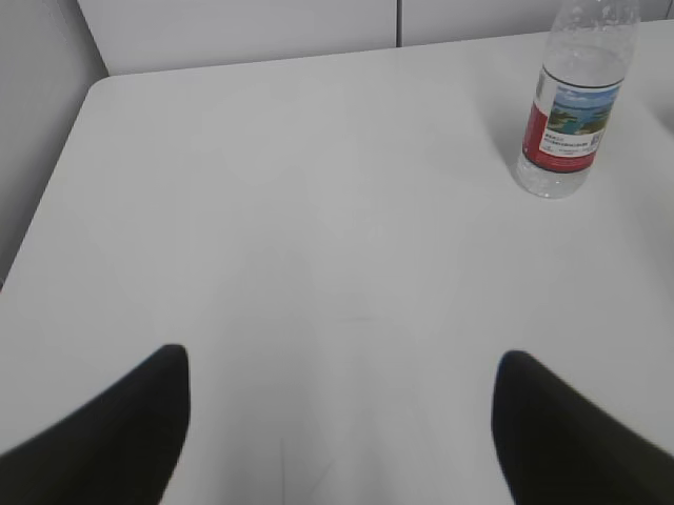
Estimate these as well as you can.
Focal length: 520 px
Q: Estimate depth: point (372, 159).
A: ~54.0 cm
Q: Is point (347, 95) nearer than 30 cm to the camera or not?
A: nope
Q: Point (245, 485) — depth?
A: ~33.1 cm
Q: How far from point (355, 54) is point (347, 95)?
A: ~9.6 cm
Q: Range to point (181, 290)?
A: ~44.1 cm
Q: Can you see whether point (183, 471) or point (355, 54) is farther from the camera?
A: point (355, 54)
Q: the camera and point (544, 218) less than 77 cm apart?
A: yep
